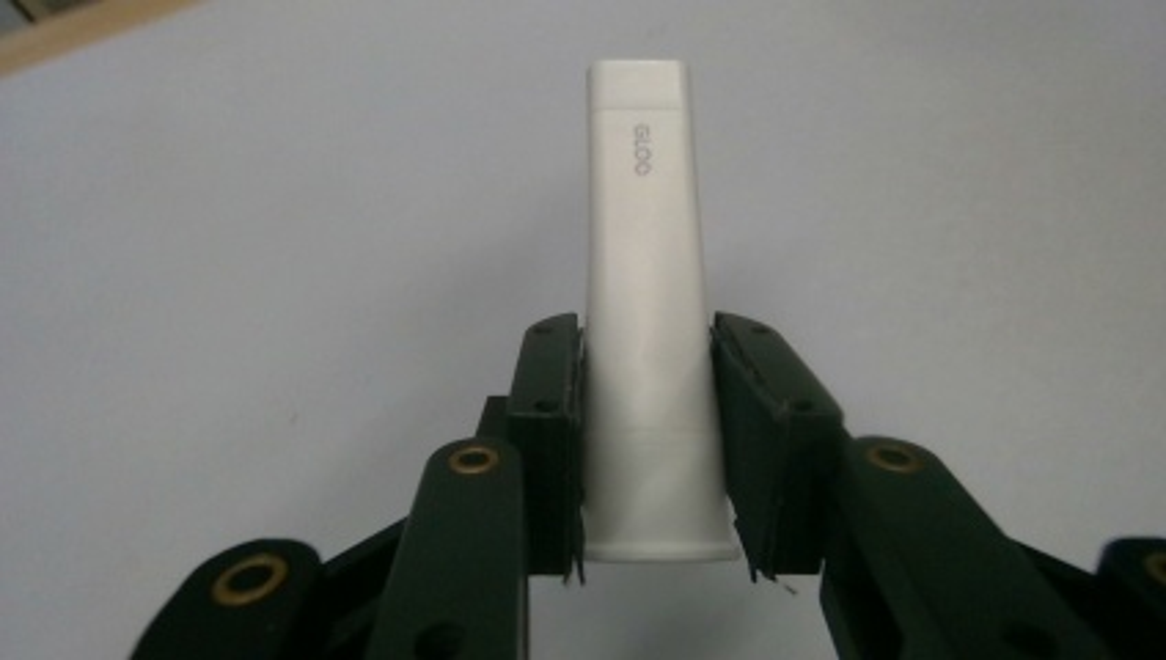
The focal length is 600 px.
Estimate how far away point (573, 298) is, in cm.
16.9
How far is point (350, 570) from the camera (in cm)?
6.7
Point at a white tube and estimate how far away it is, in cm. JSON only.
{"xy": [653, 479], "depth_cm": 8.3}
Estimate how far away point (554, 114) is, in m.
0.208
